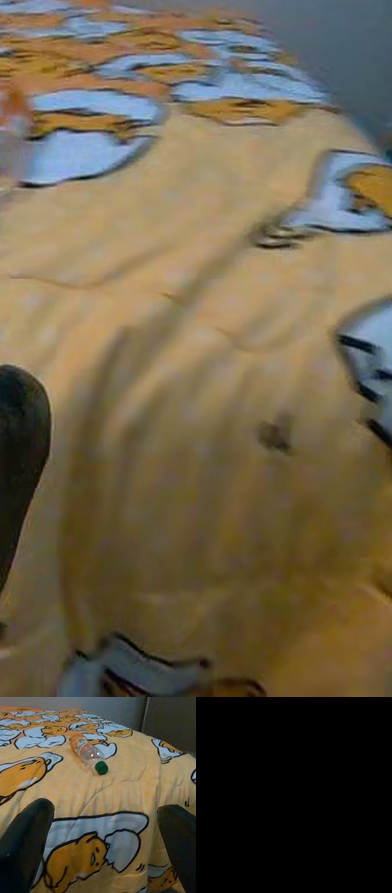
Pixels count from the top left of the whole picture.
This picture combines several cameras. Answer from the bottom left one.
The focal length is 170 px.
Measured point to point, the green cap at (101,768) and the spot at (114,836) are 16 centimetres apart.
Measured point to point, the spot at (122,861) and the spot at (159,745) are 40 centimetres apart.
Measured point to point, the spot at (145,766) and the spot at (49,791) are 25 centimetres apart.
Measured point to point, the spot at (71,812) and the spot at (166,757) are 33 centimetres apart.
Subtracting the depth of the spot at (114,836) from that of the green cap at (101,768) gives 6 centimetres.
